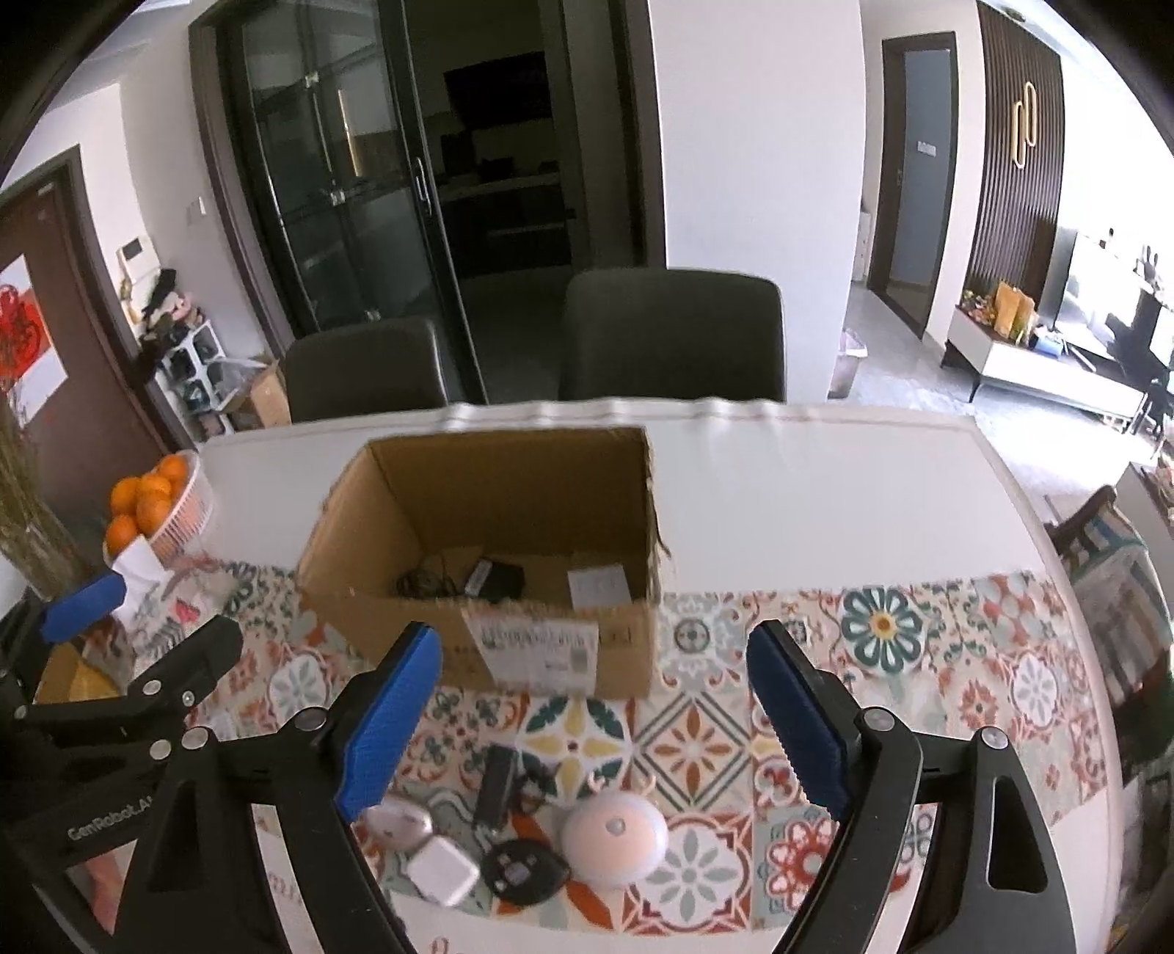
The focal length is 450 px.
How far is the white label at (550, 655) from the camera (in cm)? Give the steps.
Actual span ~ 7.5 cm
Endpoints: (476, 646), (597, 662)
Apparent span = sqrt((597 - 476)**2 + (662 - 646)**2) = 122 px
Distance = focal length * actual span / apparent span = 450 * 7.5 / 122 = 27.7 cm
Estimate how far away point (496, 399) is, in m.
1.940
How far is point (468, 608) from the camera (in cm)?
22.8
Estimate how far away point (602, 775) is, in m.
0.293
